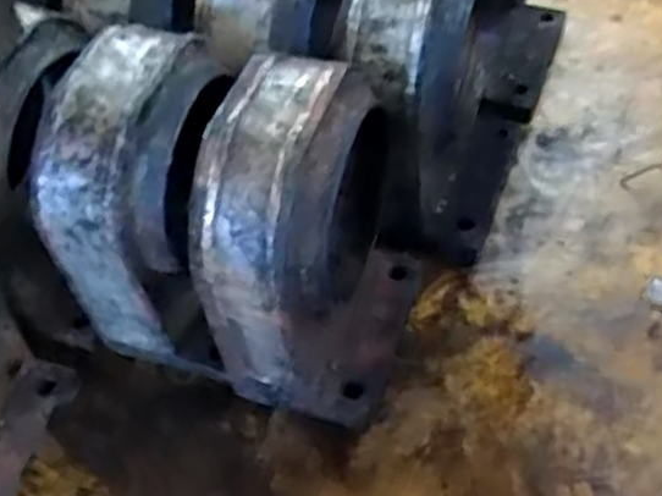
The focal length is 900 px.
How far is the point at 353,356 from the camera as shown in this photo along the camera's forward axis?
886 millimetres

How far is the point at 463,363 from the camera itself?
92.1 cm

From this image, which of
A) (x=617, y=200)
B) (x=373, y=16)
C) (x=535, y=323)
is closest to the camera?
(x=373, y=16)

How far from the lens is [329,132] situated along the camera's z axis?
2.280 ft

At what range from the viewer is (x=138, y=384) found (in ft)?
2.98

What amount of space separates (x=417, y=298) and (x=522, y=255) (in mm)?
134

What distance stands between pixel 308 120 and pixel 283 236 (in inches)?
3.58

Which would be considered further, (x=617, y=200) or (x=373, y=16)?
(x=617, y=200)

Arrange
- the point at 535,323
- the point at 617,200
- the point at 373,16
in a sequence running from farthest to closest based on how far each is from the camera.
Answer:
the point at 617,200 → the point at 535,323 → the point at 373,16

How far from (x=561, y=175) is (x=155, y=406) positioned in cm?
56.5

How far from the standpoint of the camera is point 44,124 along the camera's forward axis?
72.9cm

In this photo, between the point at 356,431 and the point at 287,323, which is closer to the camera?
the point at 287,323

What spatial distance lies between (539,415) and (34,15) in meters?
0.60

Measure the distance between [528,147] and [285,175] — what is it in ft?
1.85

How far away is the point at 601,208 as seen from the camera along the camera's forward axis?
1.07 m

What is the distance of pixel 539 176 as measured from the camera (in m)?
1.11

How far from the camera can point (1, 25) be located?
0.73 meters

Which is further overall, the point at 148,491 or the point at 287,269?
the point at 148,491

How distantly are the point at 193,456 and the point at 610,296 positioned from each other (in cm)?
46.7

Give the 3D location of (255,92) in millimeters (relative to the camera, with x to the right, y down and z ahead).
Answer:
(-60, -123, 706)

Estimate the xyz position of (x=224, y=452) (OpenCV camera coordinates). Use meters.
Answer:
(-0.102, 0.195, 0.859)

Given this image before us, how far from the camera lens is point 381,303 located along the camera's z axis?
912mm

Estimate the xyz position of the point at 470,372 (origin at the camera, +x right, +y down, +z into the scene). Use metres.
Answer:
(0.142, 0.126, 0.913)
